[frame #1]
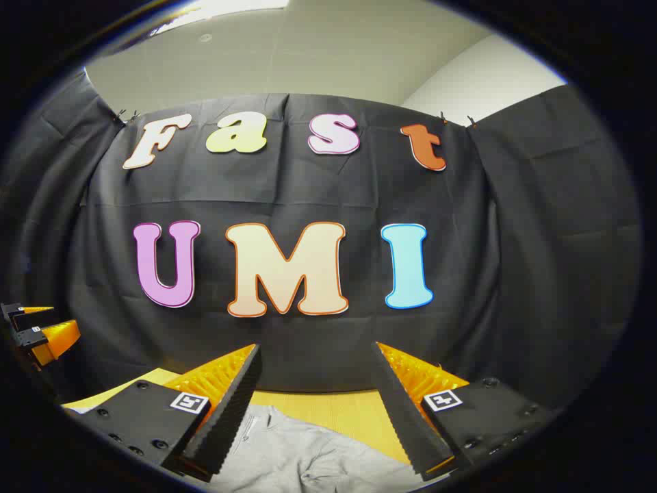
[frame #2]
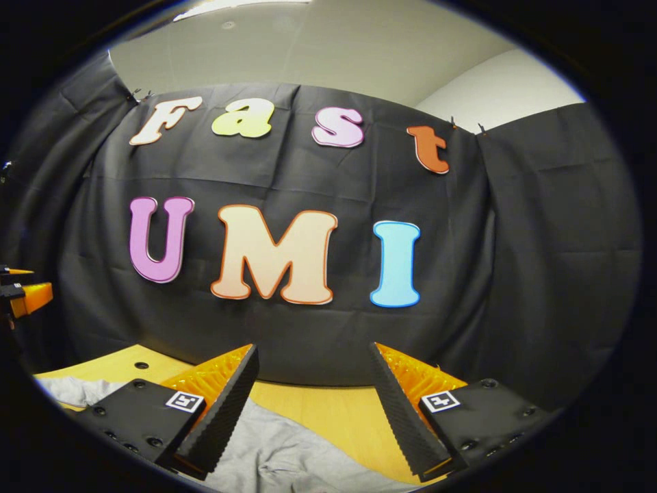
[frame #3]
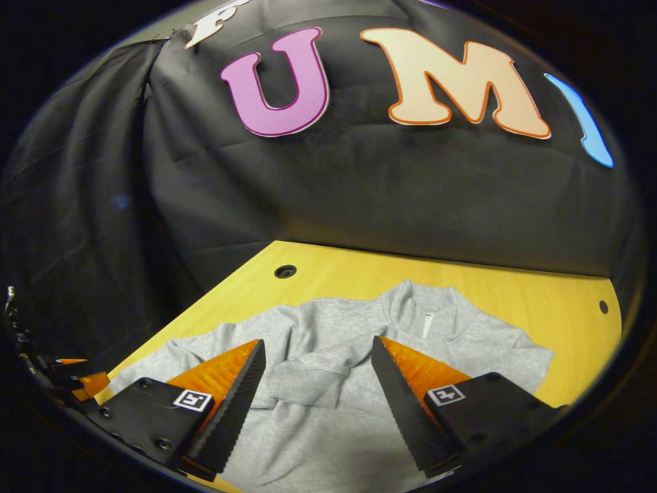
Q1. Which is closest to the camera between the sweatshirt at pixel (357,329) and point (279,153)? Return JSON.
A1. {"value": "sweatshirt at pixel (357,329)"}

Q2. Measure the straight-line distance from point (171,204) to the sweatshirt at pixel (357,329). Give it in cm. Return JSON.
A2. {"value_cm": 68.0}

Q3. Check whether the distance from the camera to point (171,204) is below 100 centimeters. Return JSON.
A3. {"value": true}

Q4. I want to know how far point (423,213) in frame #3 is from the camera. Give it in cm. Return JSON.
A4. {"value_cm": 43.8}

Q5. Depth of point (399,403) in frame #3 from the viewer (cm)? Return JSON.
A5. {"value_cm": 7.8}

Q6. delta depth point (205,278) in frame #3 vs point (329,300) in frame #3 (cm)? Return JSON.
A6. {"value_cm": 35.4}

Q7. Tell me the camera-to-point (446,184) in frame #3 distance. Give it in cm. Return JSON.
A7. {"value_cm": 38.4}

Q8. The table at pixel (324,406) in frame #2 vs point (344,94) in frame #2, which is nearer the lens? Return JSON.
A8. {"value": "table at pixel (324,406) in frame #2"}

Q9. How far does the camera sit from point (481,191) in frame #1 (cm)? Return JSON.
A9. {"value_cm": 78.3}

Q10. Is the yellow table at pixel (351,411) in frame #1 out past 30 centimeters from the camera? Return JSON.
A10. {"value": true}

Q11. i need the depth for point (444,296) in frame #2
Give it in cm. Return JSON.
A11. {"value_cm": 66.9}

